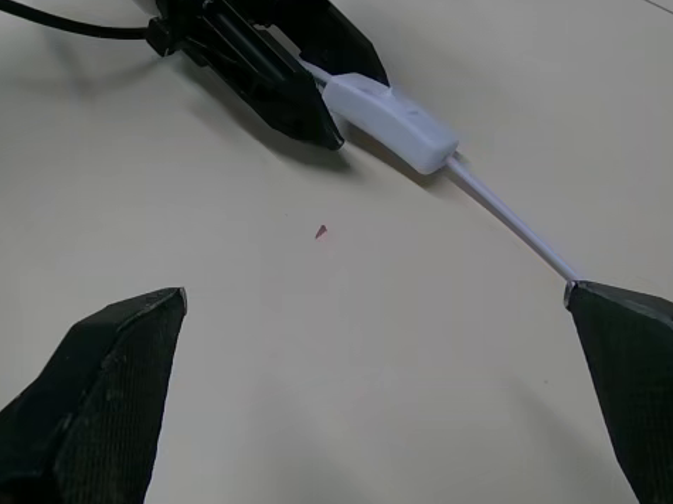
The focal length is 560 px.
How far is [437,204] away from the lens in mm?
226

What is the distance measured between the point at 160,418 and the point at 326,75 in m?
0.184

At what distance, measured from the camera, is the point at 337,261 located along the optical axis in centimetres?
21.2

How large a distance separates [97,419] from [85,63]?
26.6 cm

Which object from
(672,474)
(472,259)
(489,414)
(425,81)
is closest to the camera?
(672,474)

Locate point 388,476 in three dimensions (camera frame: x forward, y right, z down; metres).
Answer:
(0.149, 0.014, 0.060)

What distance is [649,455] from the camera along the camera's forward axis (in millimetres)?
77

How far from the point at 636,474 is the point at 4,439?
0.082 metres

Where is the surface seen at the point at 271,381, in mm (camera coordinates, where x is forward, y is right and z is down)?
(172, -20, 40)

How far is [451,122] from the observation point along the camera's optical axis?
0.827 feet

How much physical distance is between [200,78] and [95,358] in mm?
230

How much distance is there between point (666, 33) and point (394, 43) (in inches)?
5.55

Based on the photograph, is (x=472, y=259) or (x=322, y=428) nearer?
(x=322, y=428)

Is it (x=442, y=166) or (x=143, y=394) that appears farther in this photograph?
(x=442, y=166)

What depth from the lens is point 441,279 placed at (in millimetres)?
205

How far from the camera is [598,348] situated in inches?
3.65

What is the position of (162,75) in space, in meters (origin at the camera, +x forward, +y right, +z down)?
(0.275, -0.087, -0.088)

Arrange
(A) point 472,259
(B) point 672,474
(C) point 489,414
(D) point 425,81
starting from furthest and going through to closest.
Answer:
(D) point 425,81
(A) point 472,259
(C) point 489,414
(B) point 672,474

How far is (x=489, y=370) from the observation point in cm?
17.4

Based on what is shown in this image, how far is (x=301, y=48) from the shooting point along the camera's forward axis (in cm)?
25.7

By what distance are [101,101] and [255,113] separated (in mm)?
77

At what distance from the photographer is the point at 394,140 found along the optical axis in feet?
0.728

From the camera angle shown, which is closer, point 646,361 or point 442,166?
point 646,361
